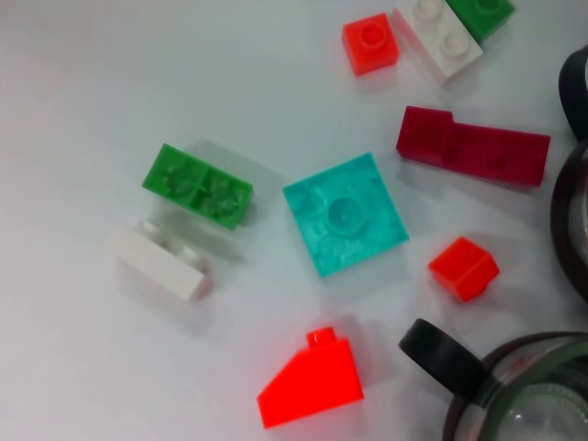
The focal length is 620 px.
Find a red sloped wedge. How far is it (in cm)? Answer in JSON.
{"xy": [311, 381], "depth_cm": 18.5}
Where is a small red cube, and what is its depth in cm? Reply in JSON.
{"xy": [464, 266], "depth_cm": 19.4}
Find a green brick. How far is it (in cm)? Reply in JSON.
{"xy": [196, 185], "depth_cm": 19.6}
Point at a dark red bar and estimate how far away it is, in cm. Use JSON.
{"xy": [472, 144], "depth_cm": 20.4}
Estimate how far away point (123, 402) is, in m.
0.192
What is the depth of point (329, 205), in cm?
19.7
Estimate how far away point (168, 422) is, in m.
0.192
